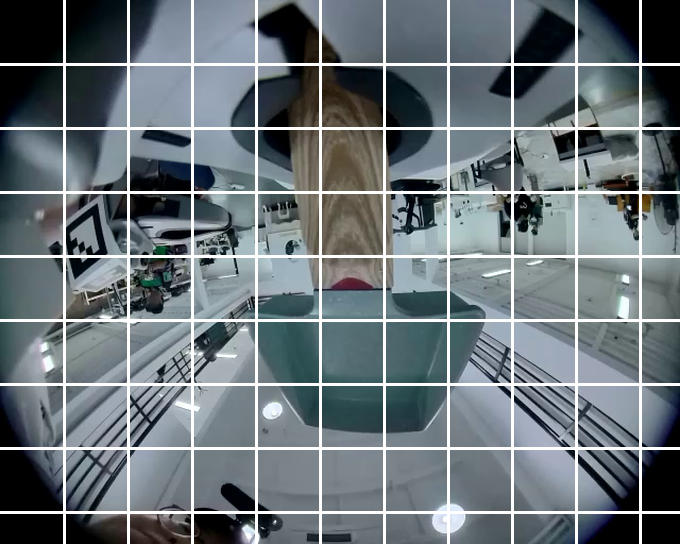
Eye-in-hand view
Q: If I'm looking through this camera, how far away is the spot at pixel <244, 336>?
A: 7.19 meters
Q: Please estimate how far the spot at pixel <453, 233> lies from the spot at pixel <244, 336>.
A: 11.37 meters
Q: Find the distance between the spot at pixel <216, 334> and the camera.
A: 3.64 meters
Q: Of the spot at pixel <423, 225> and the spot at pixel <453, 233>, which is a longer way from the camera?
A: The spot at pixel <453, 233>
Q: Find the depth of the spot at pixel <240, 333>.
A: 7.47 meters
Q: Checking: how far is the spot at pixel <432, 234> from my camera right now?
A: 3.39 meters
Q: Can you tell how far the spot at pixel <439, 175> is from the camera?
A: 0.96 meters
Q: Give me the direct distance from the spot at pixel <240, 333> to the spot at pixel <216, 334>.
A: 4.57 meters
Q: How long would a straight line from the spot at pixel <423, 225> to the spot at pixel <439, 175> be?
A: 2.18 meters
